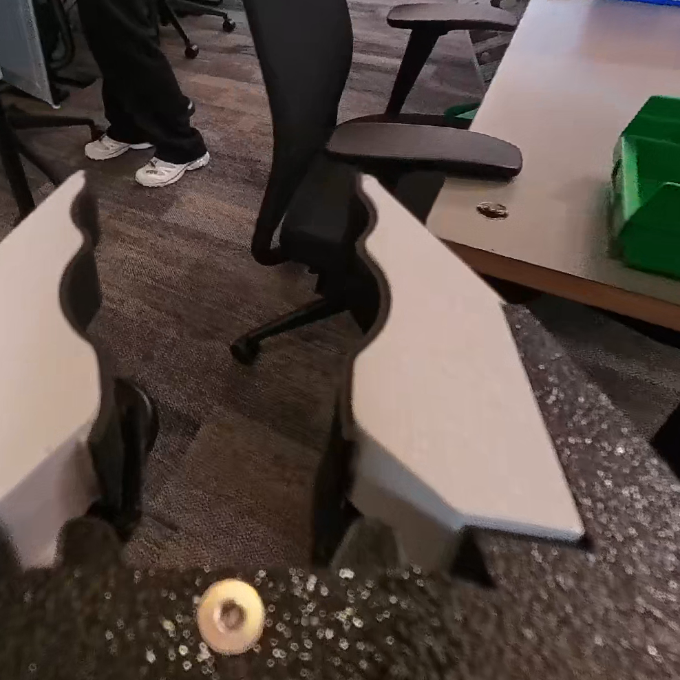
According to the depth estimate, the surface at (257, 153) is 1.94 m from the camera.
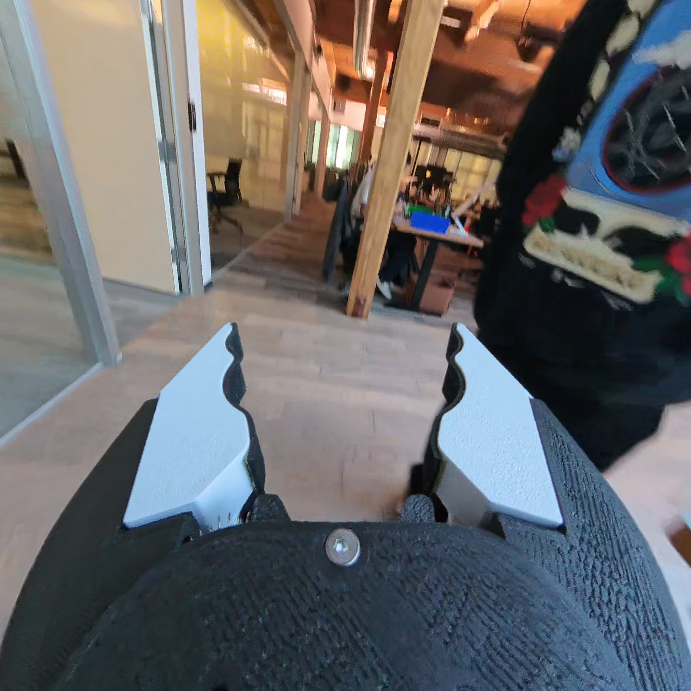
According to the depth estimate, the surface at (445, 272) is 4.15 m from the camera.
